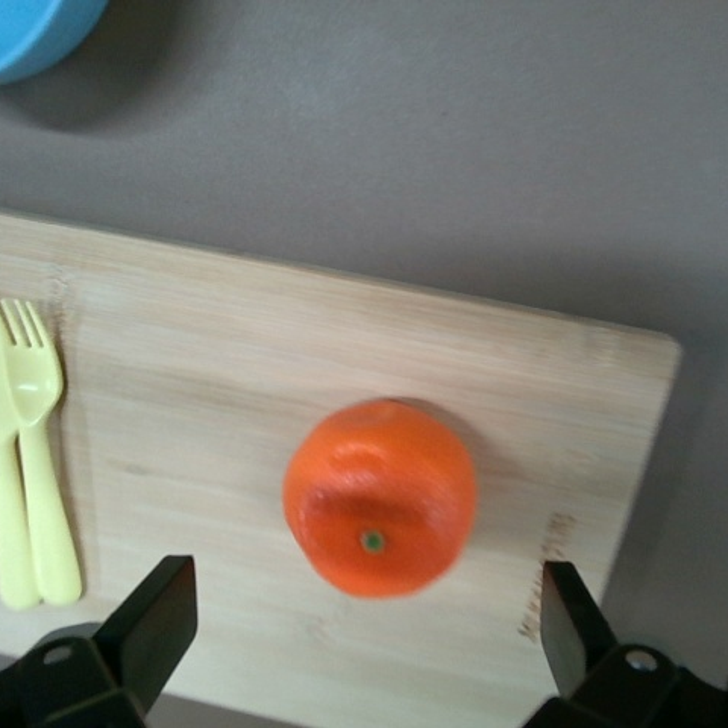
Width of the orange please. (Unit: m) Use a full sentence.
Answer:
The breadth of the orange is about 0.071 m.
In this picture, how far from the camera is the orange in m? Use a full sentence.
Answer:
The orange appears at a camera distance of 0.207 m.
